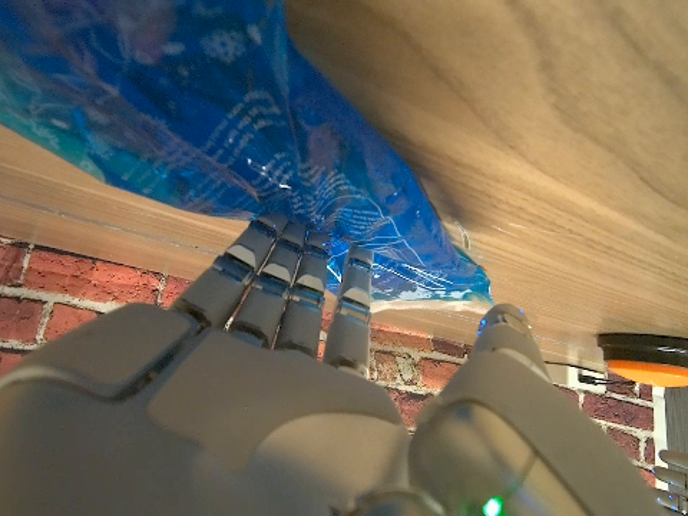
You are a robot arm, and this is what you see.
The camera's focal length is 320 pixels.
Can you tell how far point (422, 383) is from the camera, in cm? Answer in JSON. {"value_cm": 71.8}
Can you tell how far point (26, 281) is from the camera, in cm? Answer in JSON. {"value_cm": 46.9}
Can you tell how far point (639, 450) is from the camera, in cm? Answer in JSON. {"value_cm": 88.9}
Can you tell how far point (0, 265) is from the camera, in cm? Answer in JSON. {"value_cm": 46.1}
